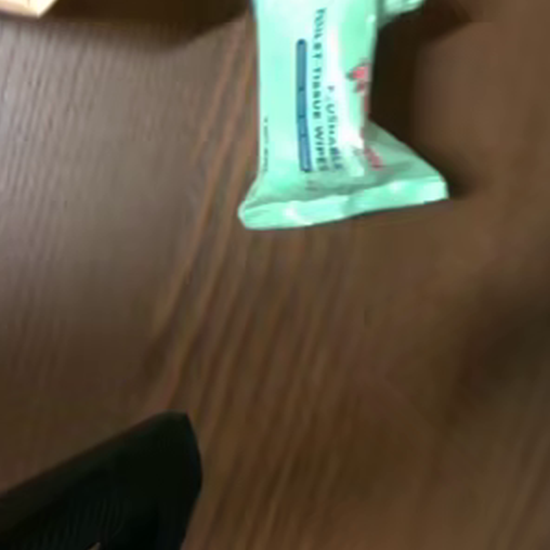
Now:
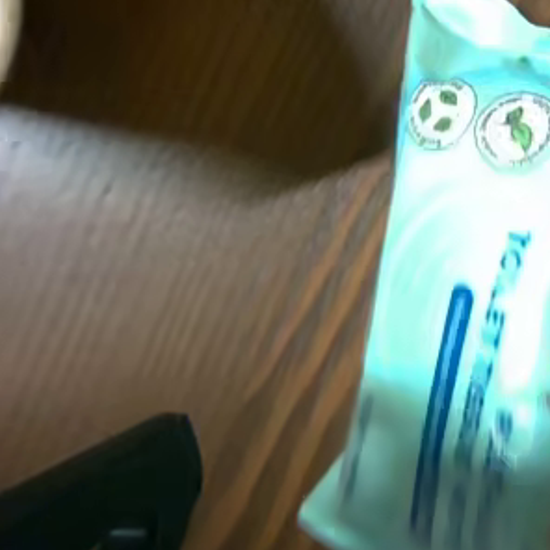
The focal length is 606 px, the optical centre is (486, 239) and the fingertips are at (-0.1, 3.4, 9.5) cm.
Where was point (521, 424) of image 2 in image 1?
[338, 87]
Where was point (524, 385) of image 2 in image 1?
[336, 70]
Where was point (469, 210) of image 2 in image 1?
[295, 6]
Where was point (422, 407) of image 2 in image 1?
[294, 98]
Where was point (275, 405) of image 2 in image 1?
[208, 172]
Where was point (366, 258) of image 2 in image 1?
[246, 72]
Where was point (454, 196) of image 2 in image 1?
[287, 2]
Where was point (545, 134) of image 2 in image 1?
out of view
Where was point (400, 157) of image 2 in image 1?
out of view
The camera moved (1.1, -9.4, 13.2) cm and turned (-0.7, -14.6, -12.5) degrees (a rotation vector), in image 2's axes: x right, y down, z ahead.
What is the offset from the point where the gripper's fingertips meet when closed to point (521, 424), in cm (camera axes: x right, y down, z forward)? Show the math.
In image 1: (338, 87)
Lens distortion: small
Corrected for the turn = (338, 87) rotated by (0.7, 14.6, 12.5) degrees = (530, 71)
Shift in y = 71 - 424 = -353 px
Pixels from centre = 71 - 239 = -168 px
Depth = (focal length * move down - pixels from centre * move ahead) / shift = (606 * (-9.4) - (-168) * 13.2) / (-353) = (-5696.4 - (-2217.6)) / (-353) = -3478.8 / (-353) = 9.9 cm
Right of the camera = (x - centre x) * depth / focal length = (521 - 486) * 9.9 / 606 = 0.6 cm
Down from the camera = (y - centre y) * depth / focal length = (424 - 239) * 9.9 / 606 = 3.0 cm
From the fingertips = (right, down, depth) - fingertips = (0.6, 3.0, 9.9) - (-0.1, 3.4, 9.5) = (0.7, -0.4, 0.4) cm
Between the fingers? yes
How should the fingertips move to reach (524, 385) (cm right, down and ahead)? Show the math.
In image 1: (336, 70)
Lens distortion: small
Corrected for the turn = (336, 70) rotated by (0.7, 14.6, 12.5) degrees = (532, 54)
Shift in y = 54 - 385 = -331 px
Pixels from centre = 54 - 239 = -185 px
Depth = (focal length * move down - pixels from centre * move ahead) / shift = (606 * (-9.4) - (-185) * 13.2) / (-331) = (-5696.4 - (-2442)) / (-331) = -3254.4 / (-331) = 9.8 cm
Right of the camera = (x - centre x) * depth / focal length = (524 - 486) * 9.8 / 606 = 0.6 cm
Down from the camera = (y - centre y) * depth / focal length = (385 - 239) * 9.8 / 606 = 2.4 cm
From the fingertips = (right, down, depth) - fingertips = (0.6, 2.4, 9.8) - (-0.1, 3.4, 9.5) = (0.7, -1.0, 0.3) cm
Between the fingers? maybe
